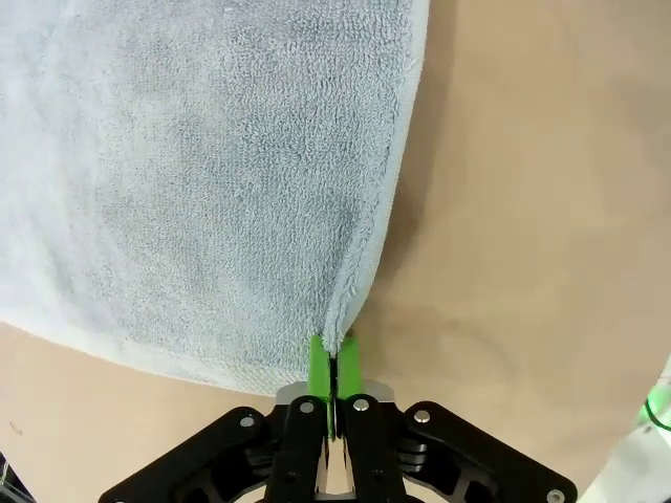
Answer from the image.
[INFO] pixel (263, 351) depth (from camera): 6.5 inches
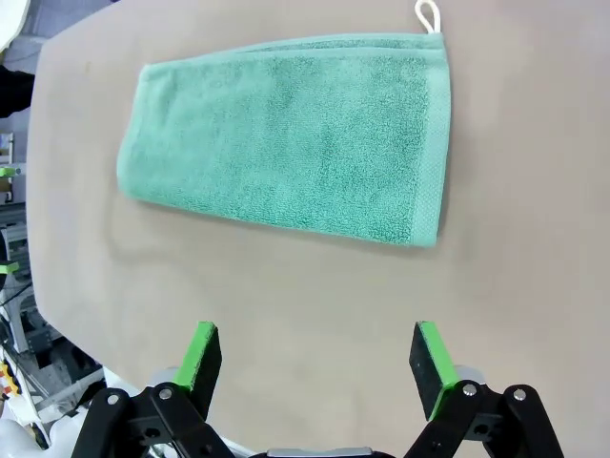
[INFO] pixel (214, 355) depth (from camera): 4.9 inches
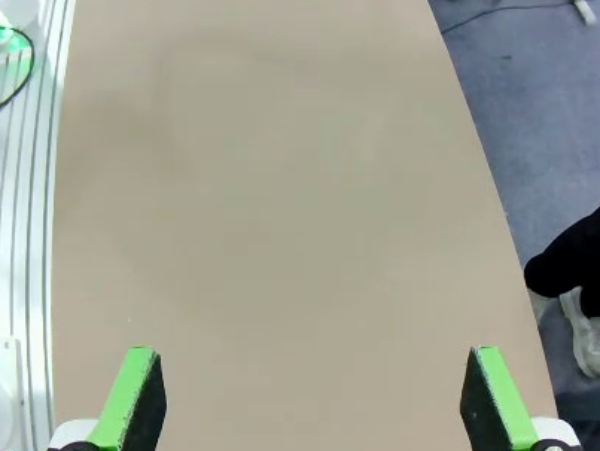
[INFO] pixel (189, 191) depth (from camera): 27.4 inches
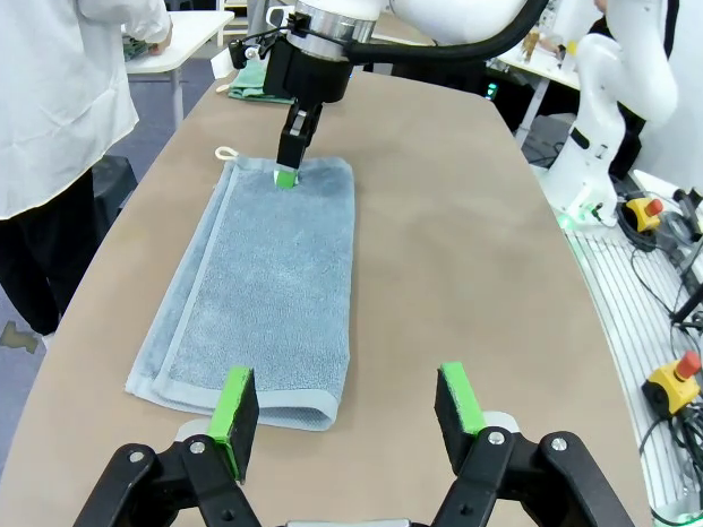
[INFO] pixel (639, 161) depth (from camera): 100.4 inches
